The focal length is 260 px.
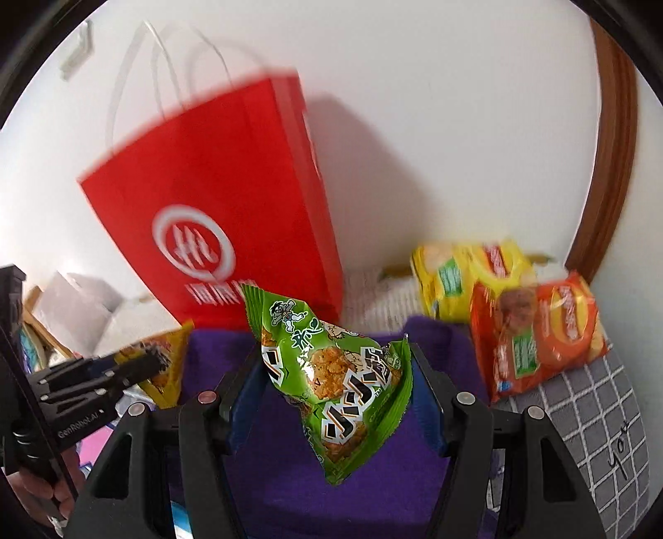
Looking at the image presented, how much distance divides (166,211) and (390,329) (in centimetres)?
26.7

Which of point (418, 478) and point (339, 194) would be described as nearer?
point (418, 478)

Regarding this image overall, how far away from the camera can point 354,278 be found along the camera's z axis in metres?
0.367

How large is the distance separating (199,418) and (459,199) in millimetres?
354

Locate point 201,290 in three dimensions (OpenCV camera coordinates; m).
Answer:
(-0.147, 0.009, 0.250)

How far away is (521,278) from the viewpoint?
25.5cm

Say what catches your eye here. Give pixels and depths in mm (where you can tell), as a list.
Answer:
- green foil snack packet (335, 373): 86 mm
- grey grid-patterned mat (600, 414)

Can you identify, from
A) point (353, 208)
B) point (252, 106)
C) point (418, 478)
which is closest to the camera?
point (252, 106)

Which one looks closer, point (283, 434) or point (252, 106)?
point (252, 106)

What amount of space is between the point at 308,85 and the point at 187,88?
14.6cm

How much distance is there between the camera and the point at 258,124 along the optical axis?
0.137 m

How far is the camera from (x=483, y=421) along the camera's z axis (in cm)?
6.0

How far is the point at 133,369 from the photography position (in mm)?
136

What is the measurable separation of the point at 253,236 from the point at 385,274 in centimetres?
21.7

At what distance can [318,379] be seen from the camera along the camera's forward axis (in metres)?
0.085

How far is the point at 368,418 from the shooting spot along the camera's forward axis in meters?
0.083

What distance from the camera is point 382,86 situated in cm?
21.2

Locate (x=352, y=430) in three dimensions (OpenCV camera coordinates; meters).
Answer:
(0.006, 0.053, 0.081)
